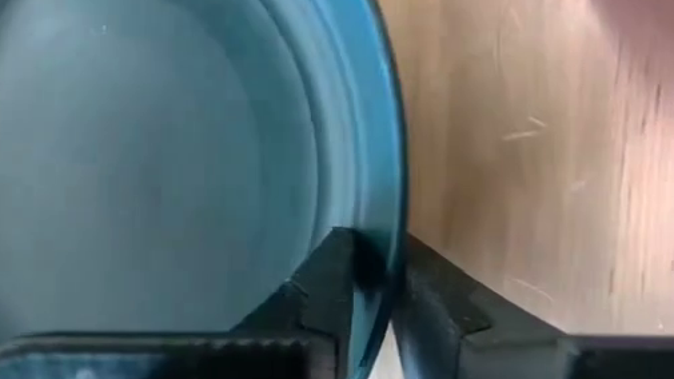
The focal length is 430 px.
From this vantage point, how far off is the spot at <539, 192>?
Close to 99 millimeters.
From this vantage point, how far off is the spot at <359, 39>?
Close to 87 millimeters.
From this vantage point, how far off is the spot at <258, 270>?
Close to 119 millimeters.
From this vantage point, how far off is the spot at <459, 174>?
Close to 104 millimeters.
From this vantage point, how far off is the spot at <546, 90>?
Close to 97 millimeters.
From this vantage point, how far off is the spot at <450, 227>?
Close to 106 millimeters.
